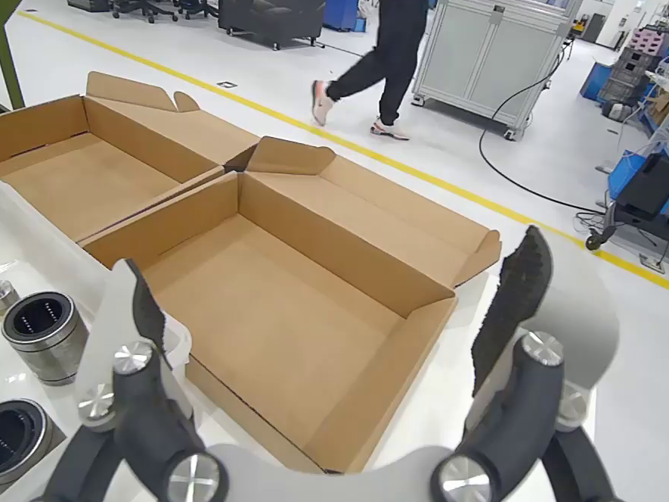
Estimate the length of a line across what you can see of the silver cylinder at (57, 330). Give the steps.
Real span ≈ 5.3 cm
Edges: (23, 358), (79, 313)
Apparent span = √((79 − 23)² + (358 − 313)²) = 72 px
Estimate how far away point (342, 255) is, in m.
0.457
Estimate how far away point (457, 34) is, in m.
2.716
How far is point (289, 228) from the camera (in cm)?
48.6
